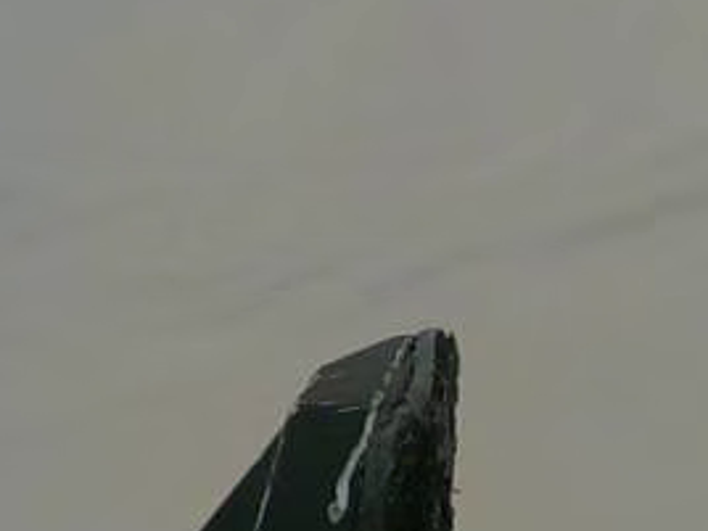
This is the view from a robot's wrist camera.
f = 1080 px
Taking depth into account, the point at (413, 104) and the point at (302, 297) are 4 in apart.
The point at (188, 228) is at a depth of 18 in.
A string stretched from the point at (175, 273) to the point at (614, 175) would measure 7 in.
